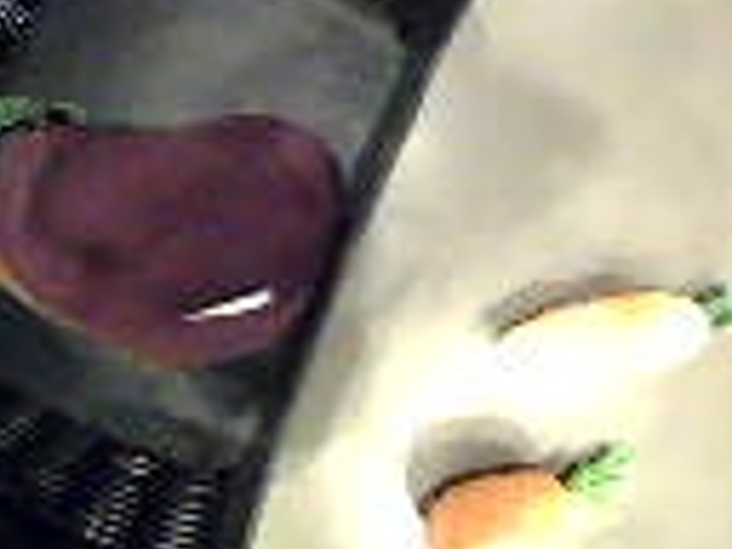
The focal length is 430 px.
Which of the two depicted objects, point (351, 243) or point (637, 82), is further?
point (637, 82)

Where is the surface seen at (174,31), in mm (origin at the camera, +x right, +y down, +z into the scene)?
(-133, -150, 253)

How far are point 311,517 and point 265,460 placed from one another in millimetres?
182

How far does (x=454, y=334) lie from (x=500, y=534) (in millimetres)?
133

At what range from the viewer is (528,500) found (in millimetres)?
241

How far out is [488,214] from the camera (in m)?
0.283

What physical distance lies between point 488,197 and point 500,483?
196 millimetres

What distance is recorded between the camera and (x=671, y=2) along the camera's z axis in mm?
273

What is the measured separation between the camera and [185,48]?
254 millimetres

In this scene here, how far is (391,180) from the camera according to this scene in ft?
0.911

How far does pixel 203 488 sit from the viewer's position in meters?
0.264

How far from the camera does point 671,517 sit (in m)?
0.321

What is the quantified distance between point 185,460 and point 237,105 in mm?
226

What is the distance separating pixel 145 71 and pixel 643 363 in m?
0.380

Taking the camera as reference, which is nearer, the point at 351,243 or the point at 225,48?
the point at 351,243

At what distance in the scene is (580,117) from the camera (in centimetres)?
28.1

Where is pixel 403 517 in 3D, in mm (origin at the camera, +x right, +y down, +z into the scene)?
(18, 180, 297)

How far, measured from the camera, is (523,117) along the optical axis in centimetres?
27.8

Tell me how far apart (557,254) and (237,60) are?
25.5 centimetres

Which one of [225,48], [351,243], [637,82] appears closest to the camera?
[351,243]

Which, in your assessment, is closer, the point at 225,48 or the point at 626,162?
the point at 225,48

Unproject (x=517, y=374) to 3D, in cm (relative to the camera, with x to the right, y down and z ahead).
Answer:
(10.7, 7.4, 29.4)

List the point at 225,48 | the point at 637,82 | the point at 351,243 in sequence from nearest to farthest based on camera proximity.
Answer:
the point at 351,243, the point at 225,48, the point at 637,82
